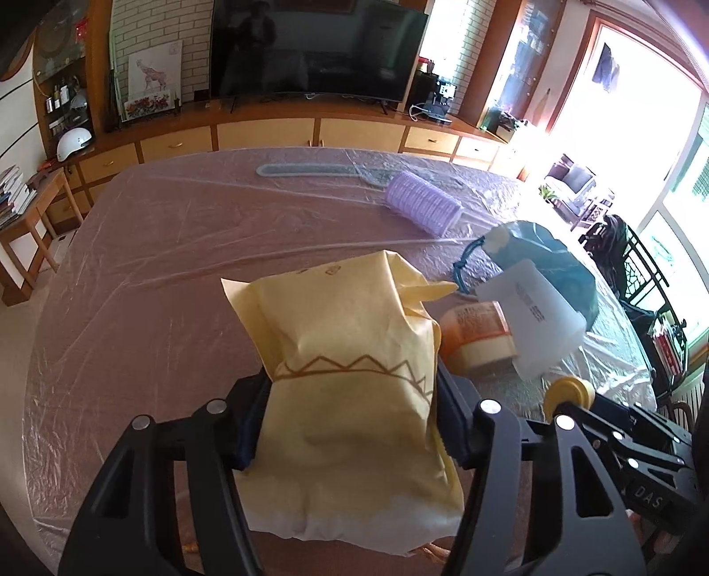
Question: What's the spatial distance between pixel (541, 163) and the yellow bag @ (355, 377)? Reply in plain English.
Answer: The Euclidean distance from pixel (541, 163) to the yellow bag @ (355, 377) measures 2938 millimetres.

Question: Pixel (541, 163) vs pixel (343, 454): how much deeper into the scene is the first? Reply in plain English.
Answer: The range offset of pixel (541, 163) beyond pixel (343, 454) is 1896 millimetres.

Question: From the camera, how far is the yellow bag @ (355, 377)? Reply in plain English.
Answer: The range from the camera to the yellow bag @ (355, 377) is 75 millimetres.

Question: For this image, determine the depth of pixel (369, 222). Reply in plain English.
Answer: The estimated depth of pixel (369, 222) from the camera is 238 millimetres.

